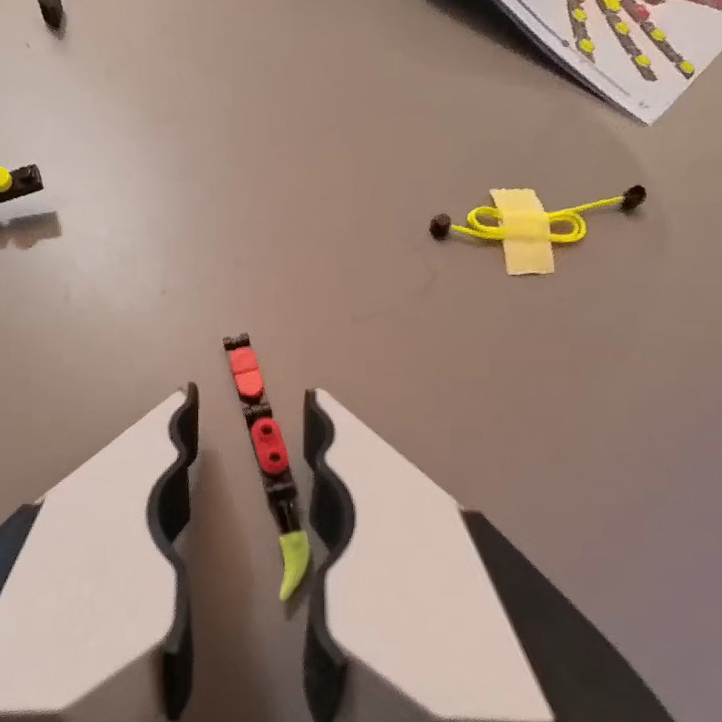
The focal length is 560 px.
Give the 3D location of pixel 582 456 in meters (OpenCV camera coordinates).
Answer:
(0.062, 0.031, 0.179)

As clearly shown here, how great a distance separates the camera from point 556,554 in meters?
0.163

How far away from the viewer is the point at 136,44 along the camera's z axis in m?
0.223

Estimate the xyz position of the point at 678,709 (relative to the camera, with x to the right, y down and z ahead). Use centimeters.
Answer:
(7.9, 9.1, 15.0)

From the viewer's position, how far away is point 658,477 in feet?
0.592

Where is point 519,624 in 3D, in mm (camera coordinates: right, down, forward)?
(20, 35, 75)

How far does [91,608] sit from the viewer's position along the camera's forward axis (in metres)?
0.066

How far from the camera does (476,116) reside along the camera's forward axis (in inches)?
9.26

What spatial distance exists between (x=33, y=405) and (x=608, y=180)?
0.210 m

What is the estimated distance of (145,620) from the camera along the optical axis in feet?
0.213

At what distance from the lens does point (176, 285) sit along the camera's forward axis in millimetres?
179

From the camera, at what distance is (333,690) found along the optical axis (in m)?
0.070

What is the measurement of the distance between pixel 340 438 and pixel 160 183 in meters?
0.133

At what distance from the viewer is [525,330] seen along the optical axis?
196 mm
